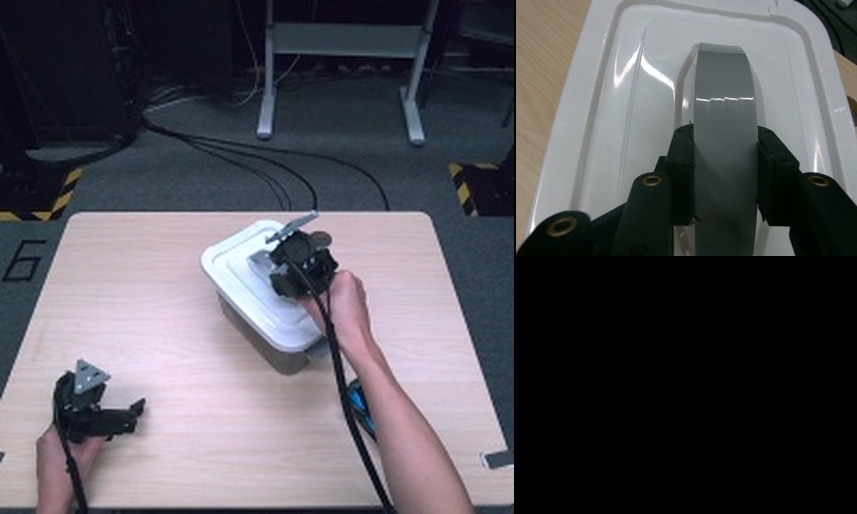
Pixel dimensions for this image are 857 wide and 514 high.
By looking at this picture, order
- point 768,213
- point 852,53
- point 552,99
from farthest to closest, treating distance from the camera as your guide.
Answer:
point 852,53 → point 552,99 → point 768,213

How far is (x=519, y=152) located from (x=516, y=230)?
7.6 centimetres

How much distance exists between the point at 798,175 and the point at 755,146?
2.0cm

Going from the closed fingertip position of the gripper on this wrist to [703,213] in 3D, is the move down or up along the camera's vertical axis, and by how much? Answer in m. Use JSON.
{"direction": "down", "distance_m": 0.025}

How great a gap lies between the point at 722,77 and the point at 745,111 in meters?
0.018

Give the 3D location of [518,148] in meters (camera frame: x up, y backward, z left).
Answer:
(-0.021, -0.248, 0.172)

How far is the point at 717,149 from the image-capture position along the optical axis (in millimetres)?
86

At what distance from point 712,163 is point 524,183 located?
0.230 m

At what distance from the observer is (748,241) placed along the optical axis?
0.086 m

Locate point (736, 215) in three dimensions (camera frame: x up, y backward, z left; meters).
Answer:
(-0.032, -0.085, -0.019)

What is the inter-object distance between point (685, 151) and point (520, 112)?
0.256 metres

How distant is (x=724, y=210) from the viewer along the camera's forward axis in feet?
0.279

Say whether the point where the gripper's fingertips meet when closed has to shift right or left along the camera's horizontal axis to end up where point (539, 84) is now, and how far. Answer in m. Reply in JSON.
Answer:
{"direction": "left", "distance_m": 0.185}

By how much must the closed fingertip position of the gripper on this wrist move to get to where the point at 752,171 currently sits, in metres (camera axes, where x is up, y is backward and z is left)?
(-0.010, 0.026, -0.008)

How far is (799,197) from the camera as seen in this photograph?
0.067 m

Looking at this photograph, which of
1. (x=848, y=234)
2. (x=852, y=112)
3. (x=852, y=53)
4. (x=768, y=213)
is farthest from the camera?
(x=852, y=53)

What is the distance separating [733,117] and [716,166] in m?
0.020

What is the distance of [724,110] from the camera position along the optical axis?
0.294ft

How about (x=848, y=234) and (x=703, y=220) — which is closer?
(x=848, y=234)

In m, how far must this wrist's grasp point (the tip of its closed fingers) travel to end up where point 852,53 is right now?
1.413

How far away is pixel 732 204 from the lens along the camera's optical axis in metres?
0.085

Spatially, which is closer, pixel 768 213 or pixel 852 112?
pixel 768 213

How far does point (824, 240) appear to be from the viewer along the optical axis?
1.96 inches

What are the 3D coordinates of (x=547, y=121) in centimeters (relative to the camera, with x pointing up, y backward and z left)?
(0.8, -26.1, 15.0)

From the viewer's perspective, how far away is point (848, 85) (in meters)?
0.312

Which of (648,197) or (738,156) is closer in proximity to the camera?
(648,197)

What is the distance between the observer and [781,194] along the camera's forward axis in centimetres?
7.4
